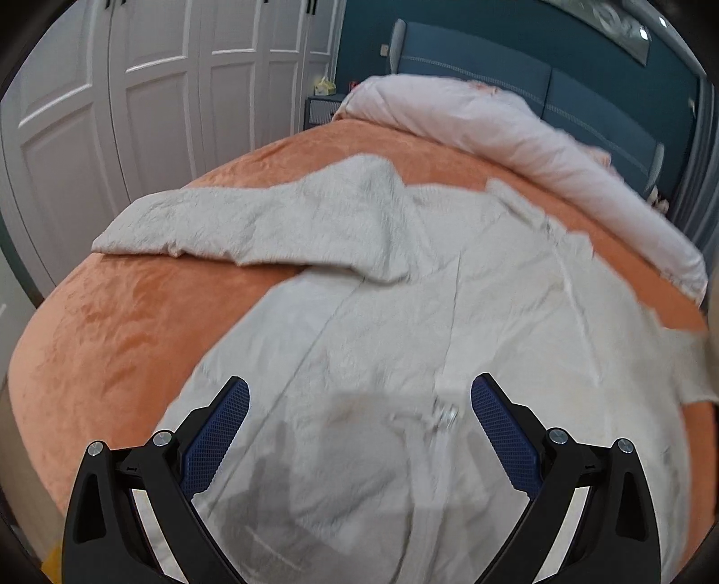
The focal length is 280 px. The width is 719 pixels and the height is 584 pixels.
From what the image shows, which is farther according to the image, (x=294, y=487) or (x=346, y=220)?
(x=346, y=220)

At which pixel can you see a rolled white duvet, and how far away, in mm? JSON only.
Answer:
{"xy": [516, 135], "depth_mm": 603}

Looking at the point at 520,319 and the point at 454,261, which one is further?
the point at 454,261

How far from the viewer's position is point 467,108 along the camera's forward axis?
636mm

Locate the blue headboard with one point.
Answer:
(471, 63)

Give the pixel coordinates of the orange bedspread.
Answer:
(117, 342)

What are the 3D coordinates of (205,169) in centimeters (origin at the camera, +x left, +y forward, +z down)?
(64.0, 91.2, -54.5)

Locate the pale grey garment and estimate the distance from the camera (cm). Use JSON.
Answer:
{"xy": [404, 288], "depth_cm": 25.9}

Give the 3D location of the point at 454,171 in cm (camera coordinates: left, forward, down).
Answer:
(-20.2, 52.8, -28.3)

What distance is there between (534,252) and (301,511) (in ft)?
1.33

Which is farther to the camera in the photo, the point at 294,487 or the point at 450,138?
the point at 450,138

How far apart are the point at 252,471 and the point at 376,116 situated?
0.94 metres

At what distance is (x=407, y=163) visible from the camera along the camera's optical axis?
0.51 m

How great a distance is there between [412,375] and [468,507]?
10.2cm

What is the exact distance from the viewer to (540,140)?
57.9 centimetres

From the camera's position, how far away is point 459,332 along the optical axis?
0.748ft

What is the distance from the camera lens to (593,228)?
0.53 m

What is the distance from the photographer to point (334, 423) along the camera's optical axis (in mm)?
156

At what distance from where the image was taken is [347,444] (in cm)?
14.7

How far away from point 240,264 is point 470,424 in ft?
0.75

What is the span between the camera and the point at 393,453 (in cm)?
14.6
